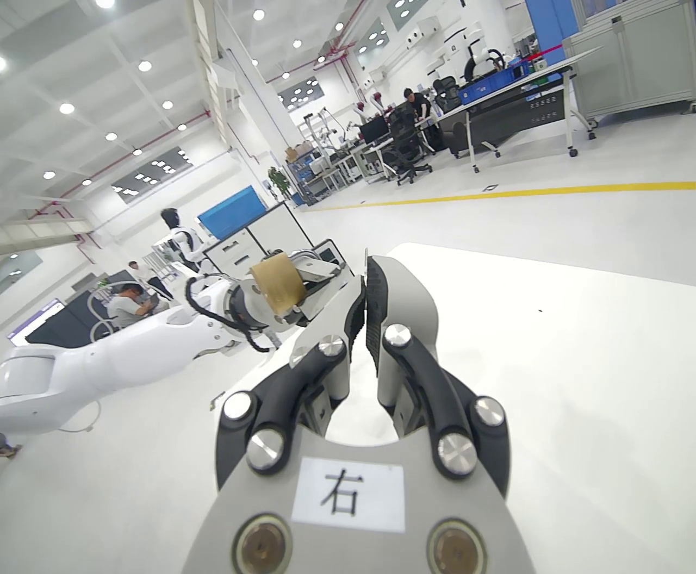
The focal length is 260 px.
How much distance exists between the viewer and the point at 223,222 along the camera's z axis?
2.04m

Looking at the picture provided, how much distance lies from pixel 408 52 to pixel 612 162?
5.36 m

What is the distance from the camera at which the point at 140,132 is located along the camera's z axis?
209.11 inches

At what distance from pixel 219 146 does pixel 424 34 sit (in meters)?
5.21

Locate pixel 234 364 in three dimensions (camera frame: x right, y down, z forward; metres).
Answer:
(-1.069, 0.859, 2.370)

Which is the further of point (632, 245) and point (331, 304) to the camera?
point (632, 245)

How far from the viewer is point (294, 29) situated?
513.0cm

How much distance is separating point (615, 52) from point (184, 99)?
6978 millimetres

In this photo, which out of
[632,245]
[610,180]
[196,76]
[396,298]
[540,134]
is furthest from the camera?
[196,76]

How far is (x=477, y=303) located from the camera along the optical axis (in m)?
0.40

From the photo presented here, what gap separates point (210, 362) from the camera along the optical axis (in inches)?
106.76

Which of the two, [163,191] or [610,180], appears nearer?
[610,180]

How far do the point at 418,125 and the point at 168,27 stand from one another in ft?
13.50

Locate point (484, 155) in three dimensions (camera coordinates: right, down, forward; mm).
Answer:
(1811, -1561, 3468)

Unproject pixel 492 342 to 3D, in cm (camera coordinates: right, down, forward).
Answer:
(18.2, 9.0, 32.9)

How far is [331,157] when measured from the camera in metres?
6.29

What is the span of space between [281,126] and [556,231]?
5425 millimetres

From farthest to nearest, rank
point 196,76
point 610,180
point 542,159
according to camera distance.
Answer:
point 196,76 → point 542,159 → point 610,180

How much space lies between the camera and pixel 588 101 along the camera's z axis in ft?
7.76

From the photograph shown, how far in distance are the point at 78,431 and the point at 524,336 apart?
4798 millimetres

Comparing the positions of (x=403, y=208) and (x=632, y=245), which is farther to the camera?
(x=403, y=208)

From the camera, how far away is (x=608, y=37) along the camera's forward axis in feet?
6.39

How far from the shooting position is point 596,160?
1.93 m
